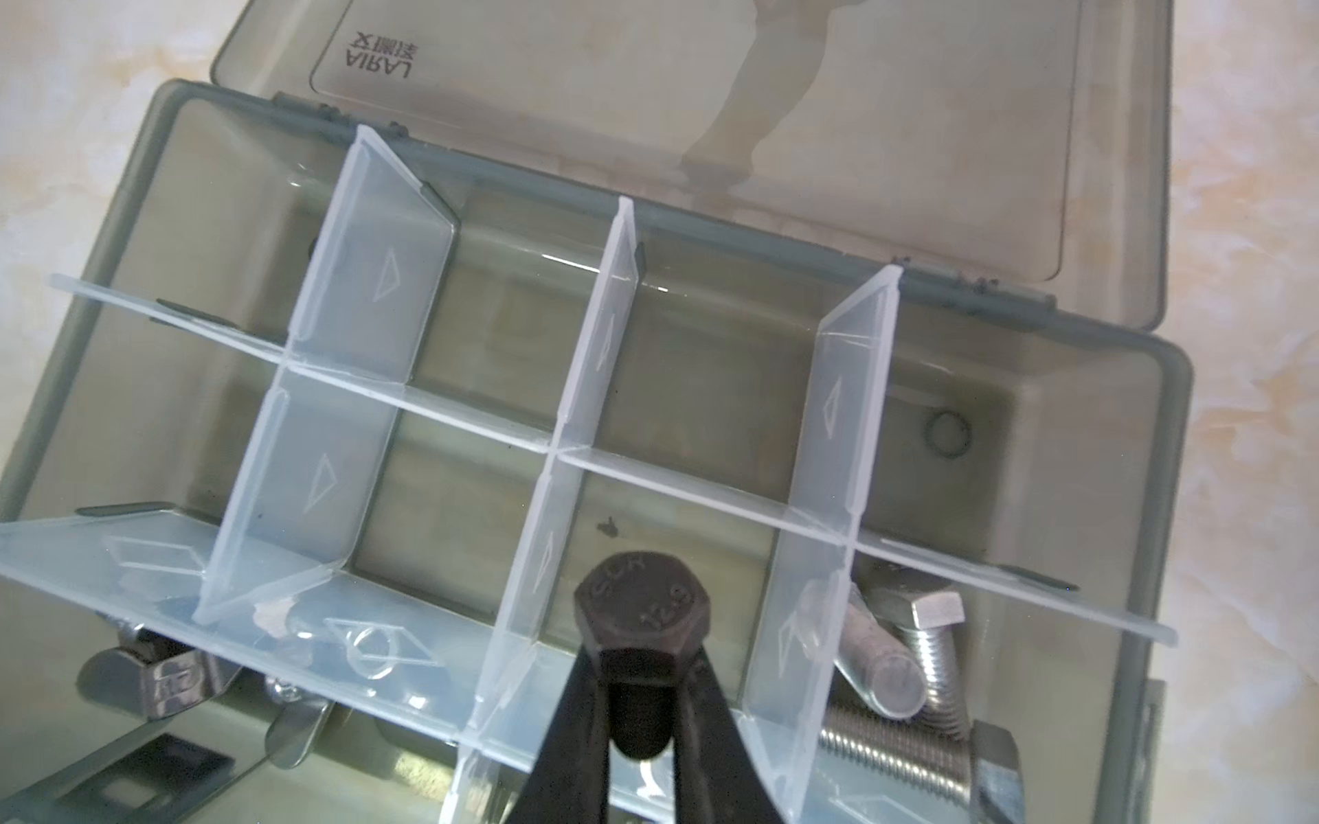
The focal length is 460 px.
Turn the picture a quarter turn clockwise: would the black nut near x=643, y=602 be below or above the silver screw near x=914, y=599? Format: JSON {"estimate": "above"}
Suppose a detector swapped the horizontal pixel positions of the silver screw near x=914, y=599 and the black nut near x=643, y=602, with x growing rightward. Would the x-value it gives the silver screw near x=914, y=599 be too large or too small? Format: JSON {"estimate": "too small"}
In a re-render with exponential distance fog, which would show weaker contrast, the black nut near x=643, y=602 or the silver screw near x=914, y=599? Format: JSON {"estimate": "the silver screw"}
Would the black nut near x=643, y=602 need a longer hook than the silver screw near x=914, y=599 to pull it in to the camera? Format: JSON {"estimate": "no"}
